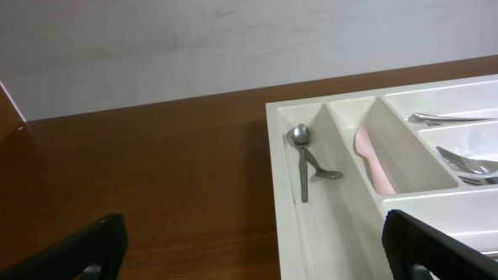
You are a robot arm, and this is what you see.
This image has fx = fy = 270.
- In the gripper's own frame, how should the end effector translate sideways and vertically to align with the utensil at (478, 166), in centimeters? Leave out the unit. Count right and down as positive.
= (27.2, 11.4)
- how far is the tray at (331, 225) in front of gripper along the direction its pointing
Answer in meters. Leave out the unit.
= 0.146
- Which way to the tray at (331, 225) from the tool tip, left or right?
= right
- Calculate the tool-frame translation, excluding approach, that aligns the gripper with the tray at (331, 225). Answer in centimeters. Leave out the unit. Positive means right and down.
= (8.1, 14.9)
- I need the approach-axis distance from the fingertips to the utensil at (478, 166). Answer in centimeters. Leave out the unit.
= 20.7
